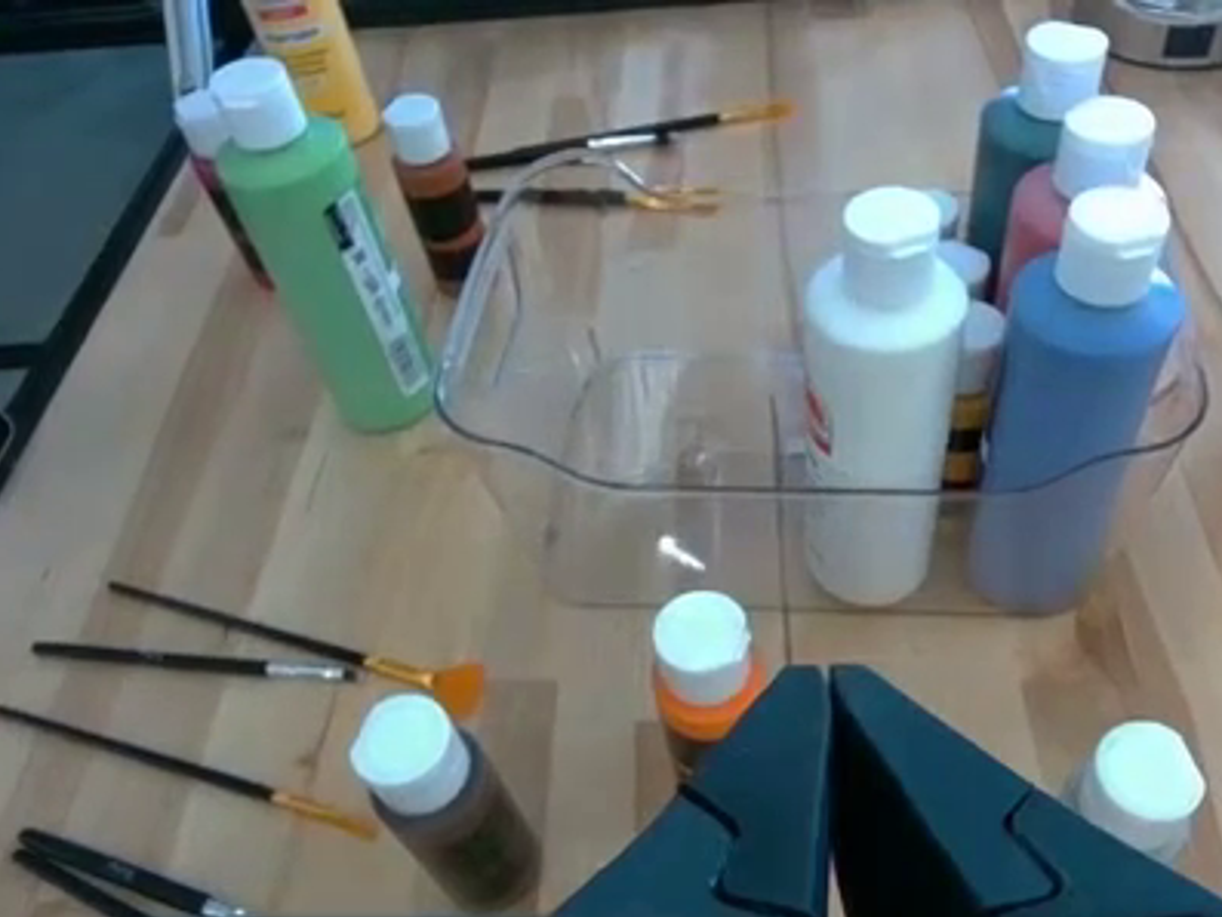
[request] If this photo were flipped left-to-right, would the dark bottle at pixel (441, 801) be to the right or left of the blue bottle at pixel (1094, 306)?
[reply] right
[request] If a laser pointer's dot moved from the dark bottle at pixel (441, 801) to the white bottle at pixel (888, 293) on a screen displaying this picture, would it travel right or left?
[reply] right
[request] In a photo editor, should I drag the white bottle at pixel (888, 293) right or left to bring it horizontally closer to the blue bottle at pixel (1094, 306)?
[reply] right
